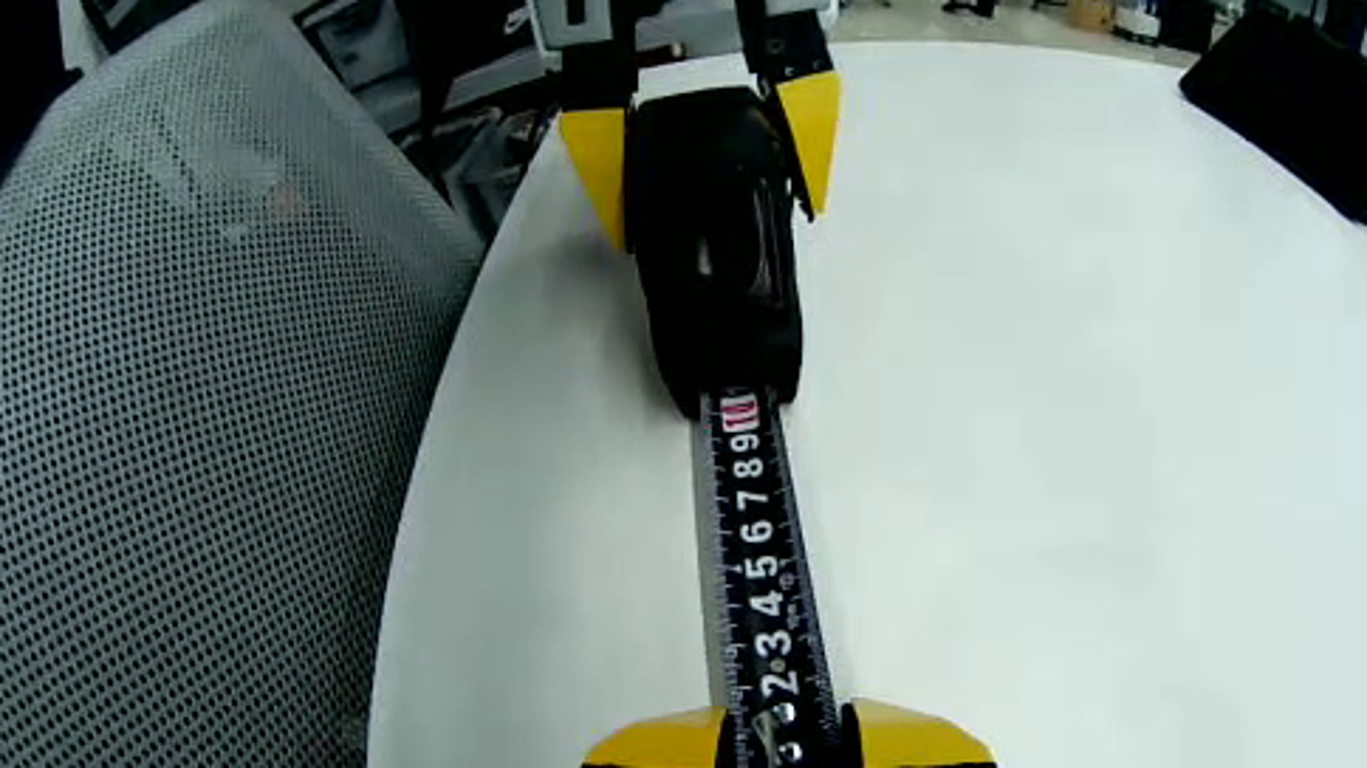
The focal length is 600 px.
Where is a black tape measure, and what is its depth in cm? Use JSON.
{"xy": [763, 602], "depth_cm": 13.7}
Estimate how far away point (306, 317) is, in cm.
17.2
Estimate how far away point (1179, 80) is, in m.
0.393
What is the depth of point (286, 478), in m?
0.153
